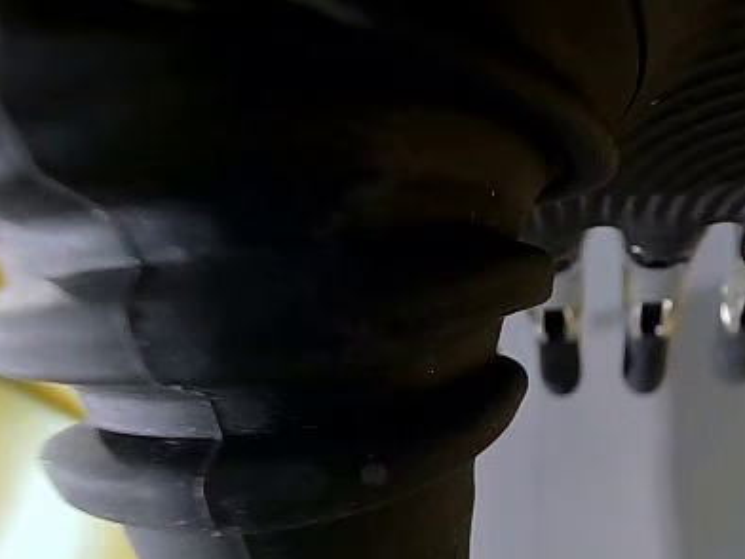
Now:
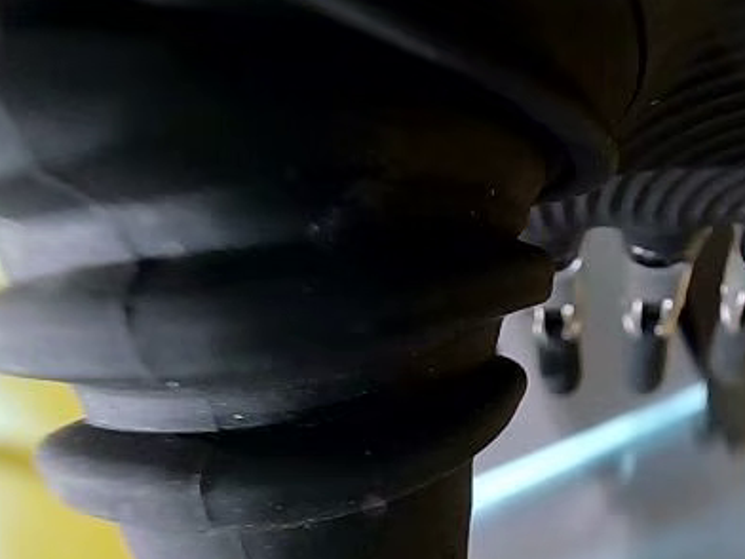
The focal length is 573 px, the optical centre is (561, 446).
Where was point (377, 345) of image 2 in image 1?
on the gripper
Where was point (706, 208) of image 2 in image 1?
on the gripper
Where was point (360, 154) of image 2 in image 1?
on the gripper
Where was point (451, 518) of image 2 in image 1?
on the gripper
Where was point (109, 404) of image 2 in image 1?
on the gripper
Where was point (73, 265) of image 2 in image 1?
on the gripper
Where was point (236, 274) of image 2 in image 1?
on the gripper
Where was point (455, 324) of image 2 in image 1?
on the gripper
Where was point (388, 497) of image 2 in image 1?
on the gripper
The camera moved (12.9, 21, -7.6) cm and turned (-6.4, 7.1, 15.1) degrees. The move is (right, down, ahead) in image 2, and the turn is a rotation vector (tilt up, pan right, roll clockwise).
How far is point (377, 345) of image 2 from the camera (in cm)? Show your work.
Same point in image 1: it moves with the camera, so can't triangulate
Depth ≈ 5.6 cm
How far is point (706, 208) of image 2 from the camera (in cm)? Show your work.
Same point in image 1: it moves with the camera, so can't triangulate
Depth ≈ 10.6 cm
